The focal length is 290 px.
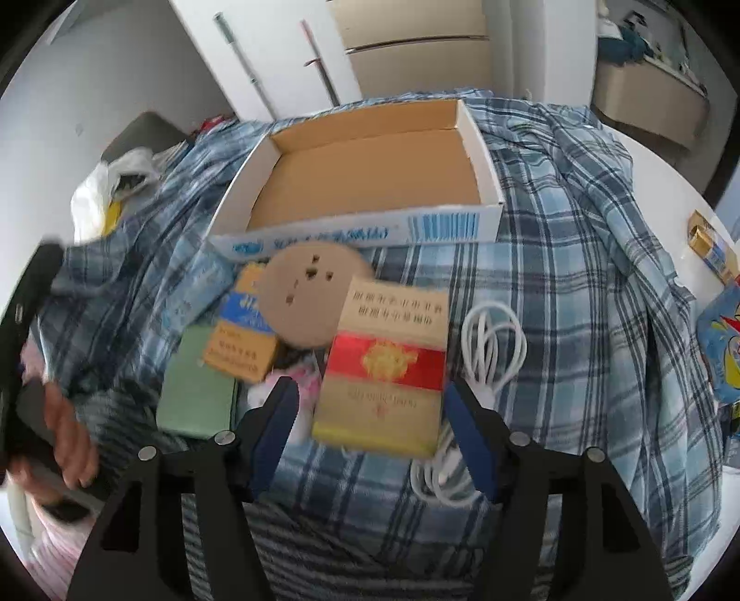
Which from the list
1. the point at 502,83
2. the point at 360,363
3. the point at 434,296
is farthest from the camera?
the point at 502,83

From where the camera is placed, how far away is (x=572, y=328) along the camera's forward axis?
5.87 inches

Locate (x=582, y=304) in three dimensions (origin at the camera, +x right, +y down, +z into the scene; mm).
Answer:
(144, -3, 152)

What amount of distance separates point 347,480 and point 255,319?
0.12 meters

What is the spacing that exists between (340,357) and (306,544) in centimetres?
10.5

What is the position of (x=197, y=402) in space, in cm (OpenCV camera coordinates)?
(-12.6, 6.9, 17.4)

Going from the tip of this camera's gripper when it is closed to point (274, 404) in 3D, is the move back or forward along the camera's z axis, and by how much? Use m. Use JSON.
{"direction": "back", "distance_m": 0.041}

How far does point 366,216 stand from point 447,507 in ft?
0.61

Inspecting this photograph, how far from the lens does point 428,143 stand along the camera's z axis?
265 mm

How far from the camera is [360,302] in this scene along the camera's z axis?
137mm

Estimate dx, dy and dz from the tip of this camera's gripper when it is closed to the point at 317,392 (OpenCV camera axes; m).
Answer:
(-0.032, 0.014, 0.034)

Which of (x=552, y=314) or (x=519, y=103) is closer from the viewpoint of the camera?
(x=552, y=314)

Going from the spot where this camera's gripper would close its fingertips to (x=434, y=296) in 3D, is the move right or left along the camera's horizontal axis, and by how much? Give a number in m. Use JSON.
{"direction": "right", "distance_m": 0.032}

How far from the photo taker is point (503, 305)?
165 mm

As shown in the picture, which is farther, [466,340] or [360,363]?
[466,340]

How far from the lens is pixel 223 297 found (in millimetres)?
230

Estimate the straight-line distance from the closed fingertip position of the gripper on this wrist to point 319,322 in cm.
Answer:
6.0

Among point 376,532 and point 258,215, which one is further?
point 258,215

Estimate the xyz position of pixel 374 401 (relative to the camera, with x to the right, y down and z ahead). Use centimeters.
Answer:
(0.2, 3.7, 11.1)

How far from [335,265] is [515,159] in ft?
0.69

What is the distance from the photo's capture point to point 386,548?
0.394 ft

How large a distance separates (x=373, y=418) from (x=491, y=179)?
173mm

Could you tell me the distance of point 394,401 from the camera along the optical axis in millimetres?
111

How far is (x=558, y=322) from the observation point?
0.15 m

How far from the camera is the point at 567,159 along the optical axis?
0.18m

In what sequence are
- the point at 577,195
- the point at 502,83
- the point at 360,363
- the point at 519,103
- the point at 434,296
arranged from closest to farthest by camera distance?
the point at 360,363 < the point at 434,296 < the point at 577,195 < the point at 519,103 < the point at 502,83

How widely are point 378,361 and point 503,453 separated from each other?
0.07m
